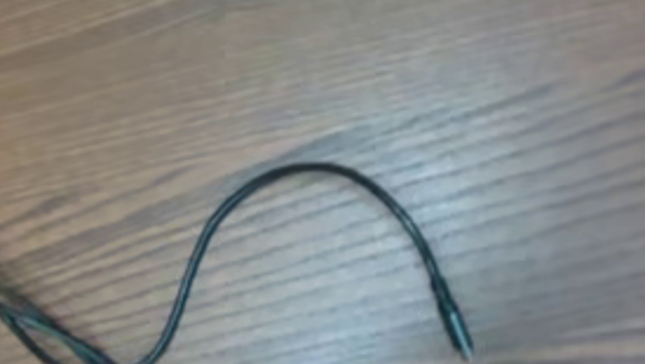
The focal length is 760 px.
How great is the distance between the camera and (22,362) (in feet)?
1.336

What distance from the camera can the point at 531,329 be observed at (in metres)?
0.380

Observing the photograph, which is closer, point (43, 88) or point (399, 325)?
point (399, 325)

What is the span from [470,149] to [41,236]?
239 millimetres

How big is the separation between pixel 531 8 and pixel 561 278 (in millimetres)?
137

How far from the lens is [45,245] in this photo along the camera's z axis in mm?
417

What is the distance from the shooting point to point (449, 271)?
38.9 cm

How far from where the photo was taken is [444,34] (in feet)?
1.343

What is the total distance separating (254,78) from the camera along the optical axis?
1.372 ft

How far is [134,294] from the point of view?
40.6 centimetres

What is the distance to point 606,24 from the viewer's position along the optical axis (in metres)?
0.400

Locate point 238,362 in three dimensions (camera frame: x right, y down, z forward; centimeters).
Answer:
(-4.5, 9.3, 39.4)

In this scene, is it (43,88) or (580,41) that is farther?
(43,88)

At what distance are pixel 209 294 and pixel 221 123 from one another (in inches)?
3.67

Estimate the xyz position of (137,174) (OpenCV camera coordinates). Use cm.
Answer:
(-10.4, -0.4, 41.7)

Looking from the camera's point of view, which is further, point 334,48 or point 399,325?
point 334,48

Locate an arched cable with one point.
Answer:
[301,167]

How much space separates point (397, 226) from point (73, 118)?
19.3 centimetres
